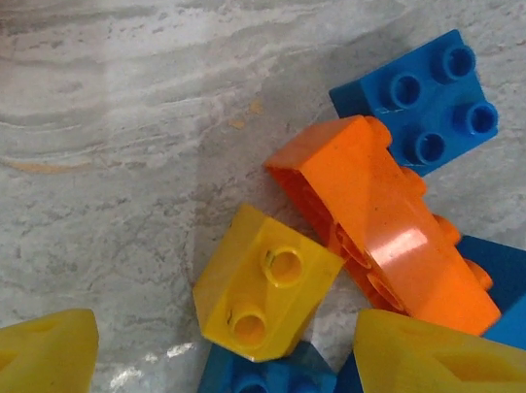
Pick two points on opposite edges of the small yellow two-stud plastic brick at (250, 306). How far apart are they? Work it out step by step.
Real span: about 3.2 cm
Opposite edges: (226, 349), (295, 229)
Span in pixels = sqrt((295 - 226)^2 + (349 - 229)^2) = 138 px
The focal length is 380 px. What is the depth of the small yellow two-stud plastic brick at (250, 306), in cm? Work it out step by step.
Depth = focal length * real span / span in pixels = 380 * 3.2 / 138 = 8.8 cm
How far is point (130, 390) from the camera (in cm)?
11.5
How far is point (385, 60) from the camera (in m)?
0.12
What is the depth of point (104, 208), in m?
0.11
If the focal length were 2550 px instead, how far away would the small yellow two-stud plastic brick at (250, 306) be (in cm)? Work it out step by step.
Depth = focal length * real span / span in pixels = 2550 * 3.2 / 138 = 59.1 cm
